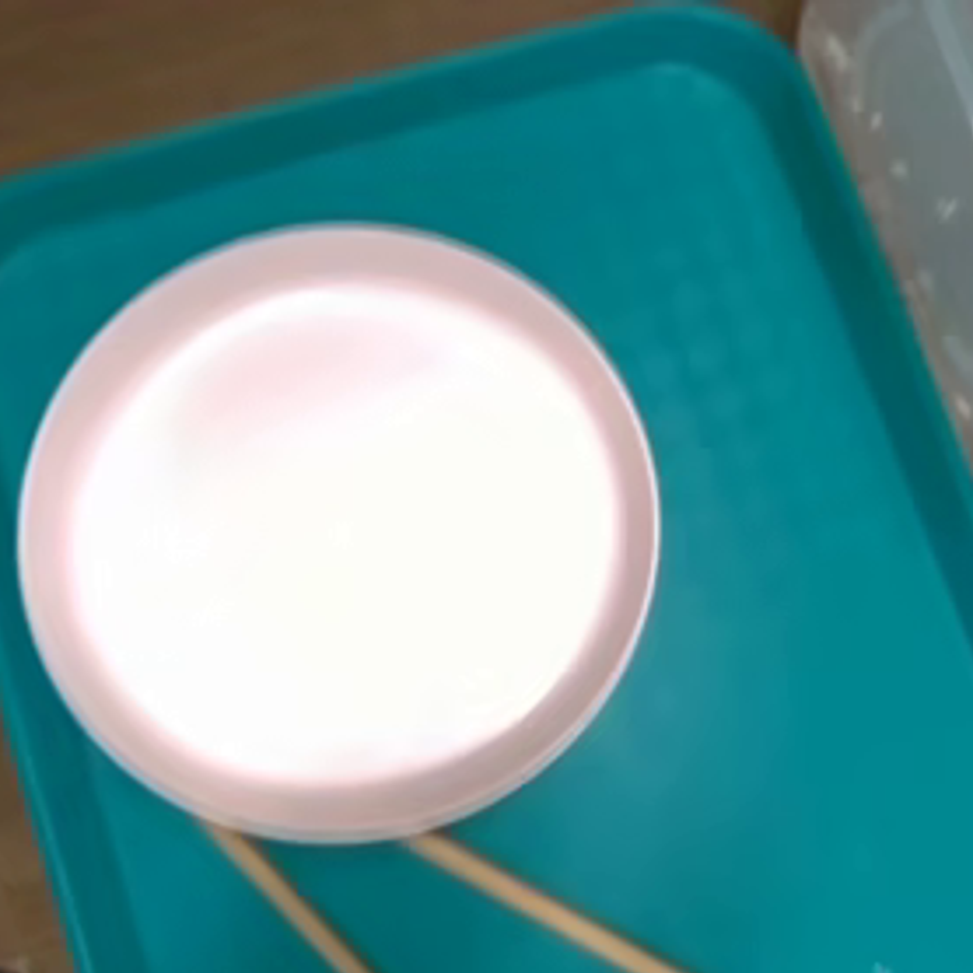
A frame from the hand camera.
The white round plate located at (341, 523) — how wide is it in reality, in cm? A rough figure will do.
About 19 cm
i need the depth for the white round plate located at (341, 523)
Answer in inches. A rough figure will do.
About 14 in
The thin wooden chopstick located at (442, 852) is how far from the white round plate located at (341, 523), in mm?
About 105 mm
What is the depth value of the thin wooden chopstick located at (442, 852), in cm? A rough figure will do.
About 34 cm
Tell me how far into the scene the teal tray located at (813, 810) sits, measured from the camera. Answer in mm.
About 358 mm
